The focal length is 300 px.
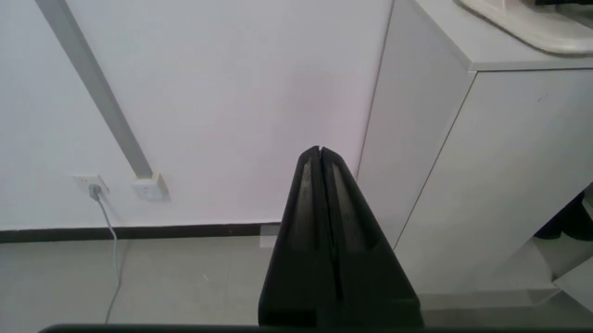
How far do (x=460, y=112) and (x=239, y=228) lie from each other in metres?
0.721

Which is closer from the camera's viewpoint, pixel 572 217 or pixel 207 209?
pixel 572 217

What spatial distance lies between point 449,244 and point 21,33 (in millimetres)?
790

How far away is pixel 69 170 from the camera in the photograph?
72.6 centimetres

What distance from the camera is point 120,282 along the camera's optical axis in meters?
0.851

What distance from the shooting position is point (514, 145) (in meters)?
0.341

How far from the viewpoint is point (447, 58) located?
316 mm

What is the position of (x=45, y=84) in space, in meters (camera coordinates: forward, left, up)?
(0.565, 0.459, 0.156)

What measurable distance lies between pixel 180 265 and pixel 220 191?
277 millimetres

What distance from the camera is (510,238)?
507mm

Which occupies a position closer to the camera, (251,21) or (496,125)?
(496,125)

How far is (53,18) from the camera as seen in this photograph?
0.476m

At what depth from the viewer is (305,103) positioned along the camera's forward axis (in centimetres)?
60.5

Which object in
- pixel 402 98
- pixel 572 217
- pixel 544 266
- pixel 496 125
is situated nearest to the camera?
pixel 496 125

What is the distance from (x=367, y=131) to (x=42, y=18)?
598 mm

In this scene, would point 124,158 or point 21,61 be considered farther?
point 124,158

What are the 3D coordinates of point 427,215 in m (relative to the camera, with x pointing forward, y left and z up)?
(0.439, -0.195, -0.068)

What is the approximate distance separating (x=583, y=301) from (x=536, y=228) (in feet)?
1.243

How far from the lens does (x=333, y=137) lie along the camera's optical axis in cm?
67.0

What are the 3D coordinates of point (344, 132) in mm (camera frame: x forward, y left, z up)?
(662, -110, 79)

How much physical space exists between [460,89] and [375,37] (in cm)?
26.6

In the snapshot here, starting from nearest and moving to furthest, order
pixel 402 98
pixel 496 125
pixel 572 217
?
pixel 496 125 < pixel 402 98 < pixel 572 217

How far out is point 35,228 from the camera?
2.937 ft
